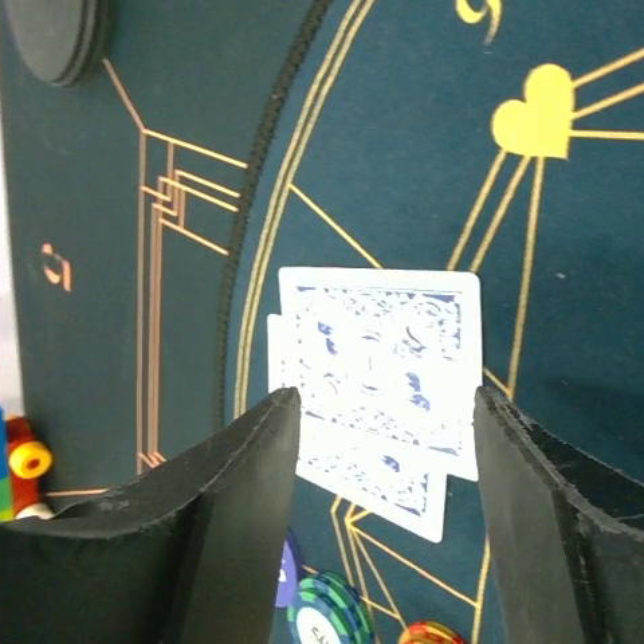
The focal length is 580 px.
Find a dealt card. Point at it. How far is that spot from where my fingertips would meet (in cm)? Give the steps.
Where the fingertips would meet: at (380, 433), depth ≈ 14.8 cm
Dealt card: at (387, 341), depth ≈ 19.4 cm
Ahead = object depth - fingertip depth = 19.4 - 14.8 = 4.6 cm
Right of the fingertips ≈ 0.2 cm
Down from the fingertips ≈ -2.2 cm
Distance = sqrt(ahead^2 + right^2 + down^2) = sqrt(4.6^2 + 0.2^2 + (-2.2)^2) = 5.1 cm
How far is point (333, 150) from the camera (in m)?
0.195
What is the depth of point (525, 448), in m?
0.101
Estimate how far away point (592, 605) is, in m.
0.062
